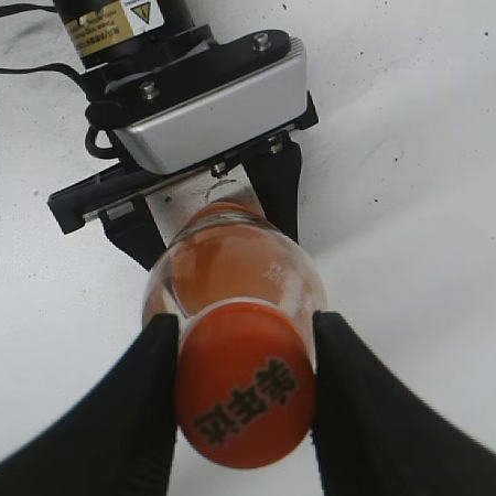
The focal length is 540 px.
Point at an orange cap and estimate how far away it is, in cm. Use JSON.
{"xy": [246, 390], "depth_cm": 10.3}
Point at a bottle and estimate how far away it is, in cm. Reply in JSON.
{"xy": [241, 287], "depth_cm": 13.5}
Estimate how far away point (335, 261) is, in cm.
34.5
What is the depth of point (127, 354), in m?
0.10
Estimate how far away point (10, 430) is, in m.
0.34
